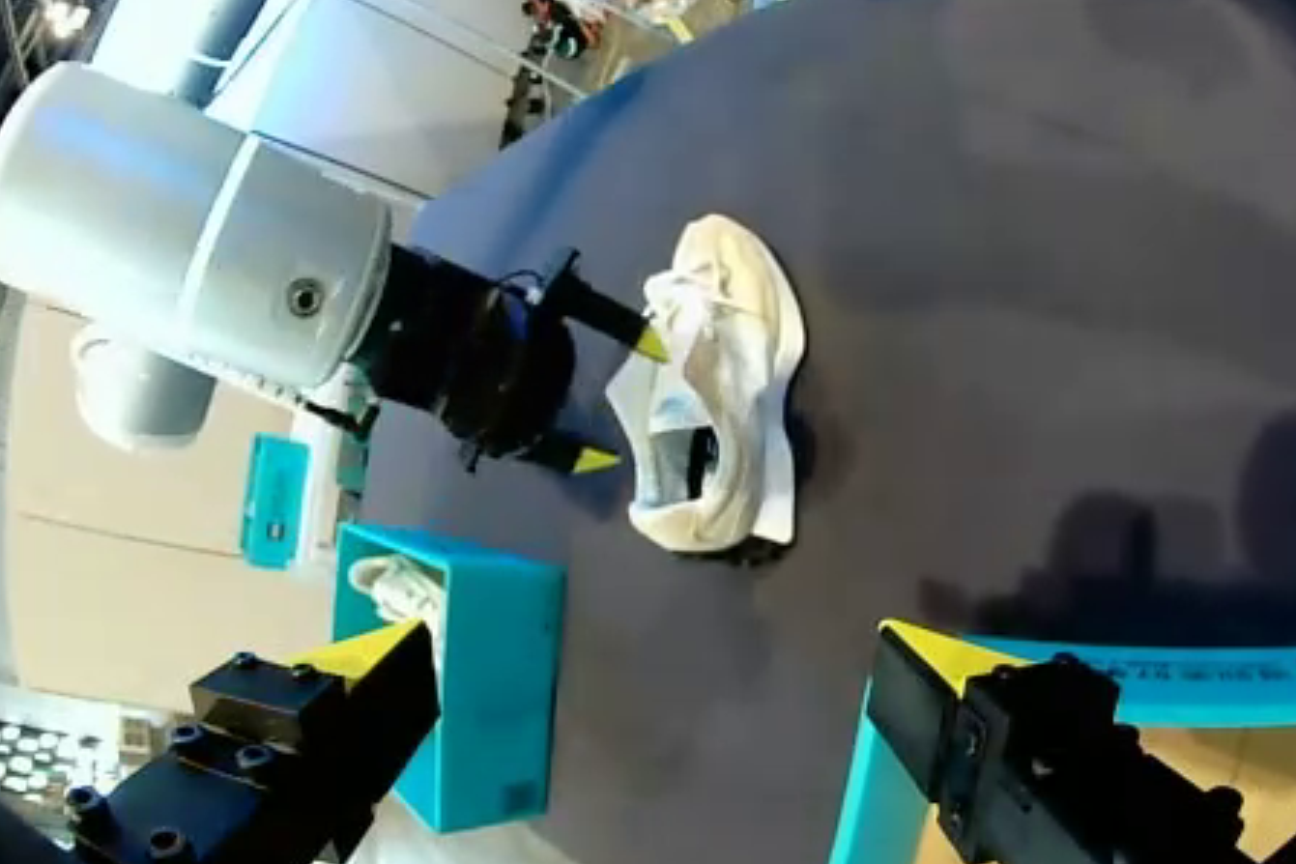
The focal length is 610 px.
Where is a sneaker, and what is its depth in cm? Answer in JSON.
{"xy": [703, 413], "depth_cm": 42.5}
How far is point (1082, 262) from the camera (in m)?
0.335
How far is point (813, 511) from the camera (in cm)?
44.9
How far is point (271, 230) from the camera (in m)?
0.195
